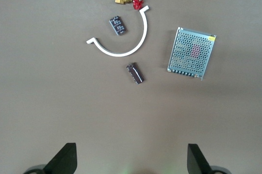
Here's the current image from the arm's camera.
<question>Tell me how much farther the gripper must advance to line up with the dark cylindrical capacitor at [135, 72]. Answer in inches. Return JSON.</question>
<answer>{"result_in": 15.6}</answer>
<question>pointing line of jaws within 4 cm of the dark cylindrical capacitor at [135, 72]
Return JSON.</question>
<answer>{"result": false}</answer>
